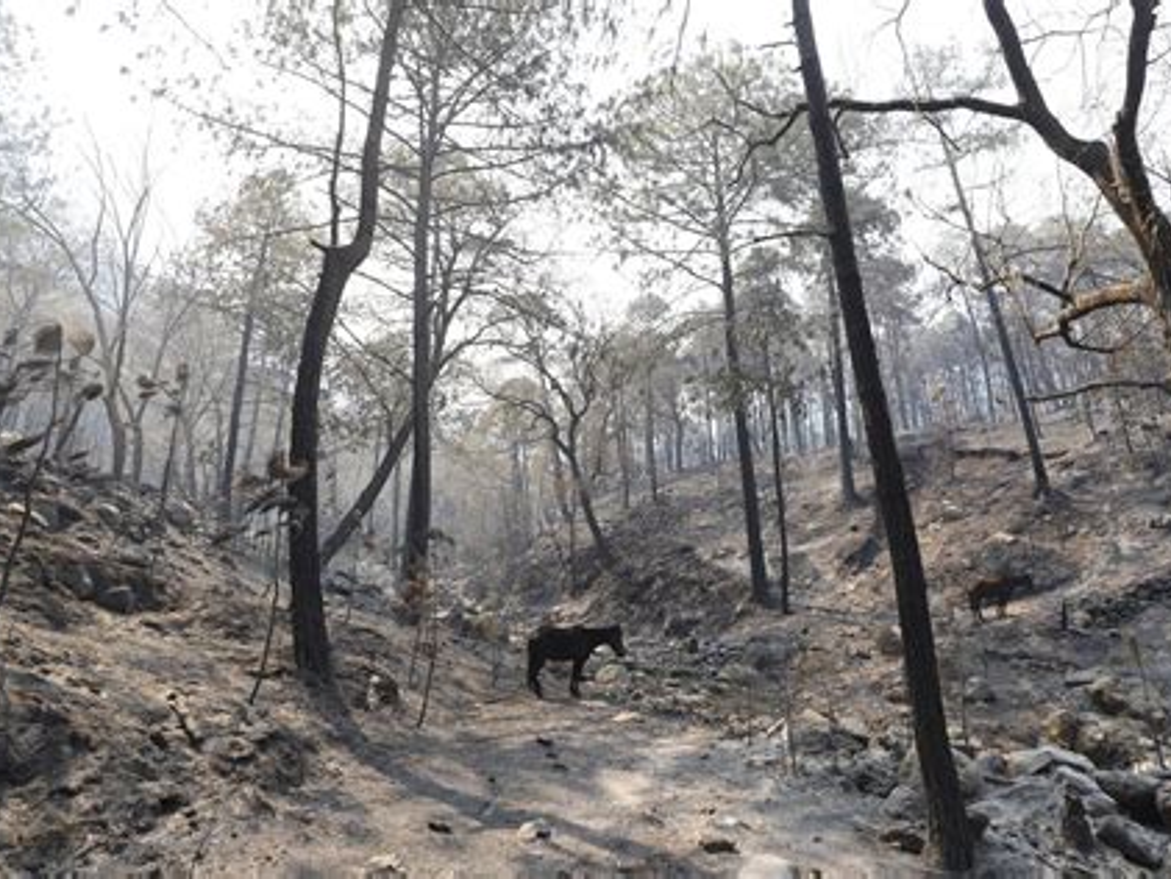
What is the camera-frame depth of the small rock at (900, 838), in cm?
508.6
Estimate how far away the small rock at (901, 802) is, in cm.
566.2
